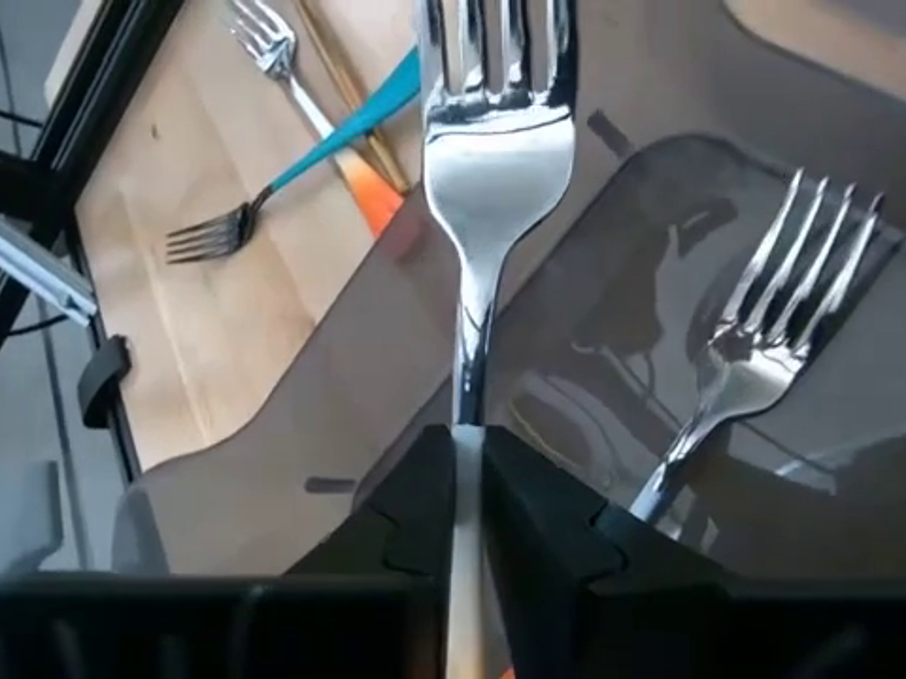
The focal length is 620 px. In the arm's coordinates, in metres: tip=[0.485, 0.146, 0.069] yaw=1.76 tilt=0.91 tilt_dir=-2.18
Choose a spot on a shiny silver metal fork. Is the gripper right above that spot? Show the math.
Shiny silver metal fork: at (754, 359)
Where the gripper would land: (641, 464)
Error right in the picture: about 0.030 m
Error up in the picture: about 0.024 m
Picture right, in the arm's axes = (cos(yaw), sin(yaw)) = (cos(1.76), sin(1.76)) = (-0.188, 0.982)
Picture up, in the arm's axes = (-sin(yaw), cos(yaw)) = (-0.982, -0.188)
Move = error right * picture right + error up * picture up = 0.030 * (-0.188, 0.982) + 0.024 * (-0.982, -0.188) = (-0.029, 0.025) m
Goal = tip + move = (0.485, 0.146) + (-0.029, 0.025) = (0.456, 0.171) m
Length of the move = sqrt((-0.029)^2 + 0.025^2) = 0.038 m
Lined up (within 0.02 m)? 0.038 >= 0.02, so no
